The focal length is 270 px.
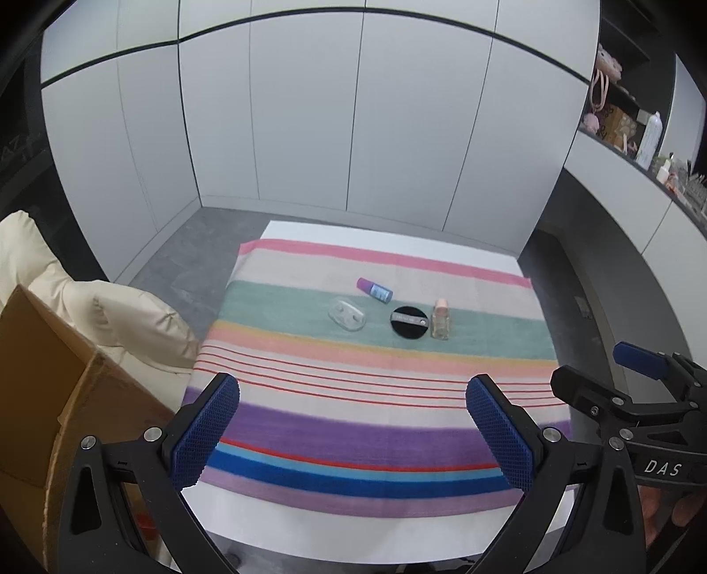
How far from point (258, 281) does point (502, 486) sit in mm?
463

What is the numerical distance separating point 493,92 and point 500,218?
0.583 metres

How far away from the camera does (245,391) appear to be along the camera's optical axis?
0.302 metres

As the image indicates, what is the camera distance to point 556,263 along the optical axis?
1.320 metres

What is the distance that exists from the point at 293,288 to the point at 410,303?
0.602ft

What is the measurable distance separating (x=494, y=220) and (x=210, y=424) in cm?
129.7

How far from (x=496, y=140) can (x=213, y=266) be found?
1.297 metres

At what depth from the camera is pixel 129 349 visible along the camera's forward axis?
334mm

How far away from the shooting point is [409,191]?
1.106m

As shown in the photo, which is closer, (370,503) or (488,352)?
(370,503)

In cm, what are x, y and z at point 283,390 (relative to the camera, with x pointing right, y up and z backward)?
(-8.2, -11.1, -30.9)

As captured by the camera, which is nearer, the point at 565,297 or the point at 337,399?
the point at 337,399

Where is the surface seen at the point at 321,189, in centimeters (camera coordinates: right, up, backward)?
(-13.7, 51.3, -119.3)

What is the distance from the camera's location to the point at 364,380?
327mm

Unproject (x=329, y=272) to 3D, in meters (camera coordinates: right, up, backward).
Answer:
(-0.036, 0.044, -0.447)

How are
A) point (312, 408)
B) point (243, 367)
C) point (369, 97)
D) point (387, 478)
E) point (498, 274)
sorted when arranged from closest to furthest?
1. point (387, 478)
2. point (312, 408)
3. point (243, 367)
4. point (498, 274)
5. point (369, 97)

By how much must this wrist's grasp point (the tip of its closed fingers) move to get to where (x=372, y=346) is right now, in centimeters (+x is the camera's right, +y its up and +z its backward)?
(2.9, -3.0, -23.1)

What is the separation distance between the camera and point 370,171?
1.077 metres

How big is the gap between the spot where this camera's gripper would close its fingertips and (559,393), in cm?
11.5

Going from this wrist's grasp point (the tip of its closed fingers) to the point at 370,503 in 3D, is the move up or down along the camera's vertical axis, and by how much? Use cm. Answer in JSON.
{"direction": "down", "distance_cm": 18.4}

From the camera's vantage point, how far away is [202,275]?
1040 millimetres

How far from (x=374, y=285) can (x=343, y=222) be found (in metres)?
0.970

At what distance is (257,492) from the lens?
22.4 centimetres

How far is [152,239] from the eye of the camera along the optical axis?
3.518 ft

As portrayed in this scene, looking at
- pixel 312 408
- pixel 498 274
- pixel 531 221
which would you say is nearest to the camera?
pixel 312 408

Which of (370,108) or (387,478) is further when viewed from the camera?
(370,108)

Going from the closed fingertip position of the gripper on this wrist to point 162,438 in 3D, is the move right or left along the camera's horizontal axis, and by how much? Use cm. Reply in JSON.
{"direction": "left", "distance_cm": 5.7}
